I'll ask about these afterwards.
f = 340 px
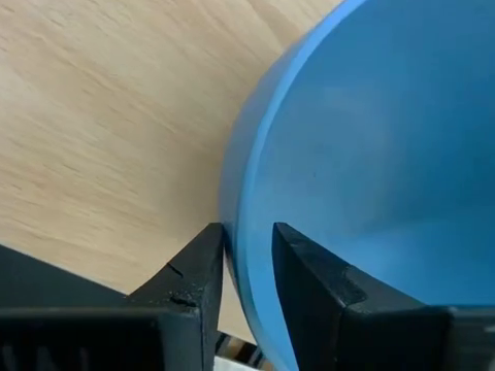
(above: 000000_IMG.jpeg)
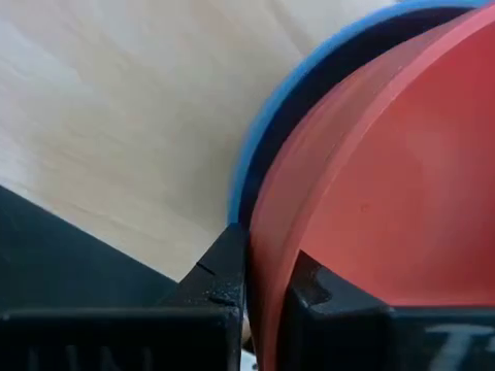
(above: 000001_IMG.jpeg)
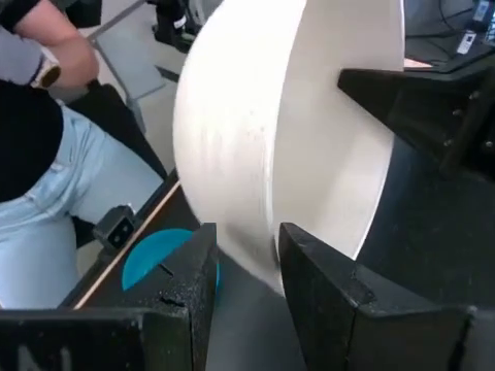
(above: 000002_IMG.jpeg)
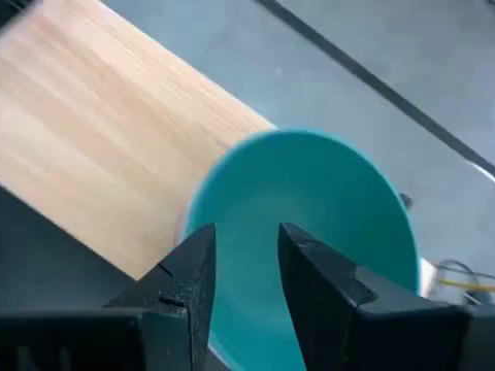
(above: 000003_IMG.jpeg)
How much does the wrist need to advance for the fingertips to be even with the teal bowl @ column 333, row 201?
16.3 cm
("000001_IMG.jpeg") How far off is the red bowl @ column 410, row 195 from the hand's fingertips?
6.9 cm
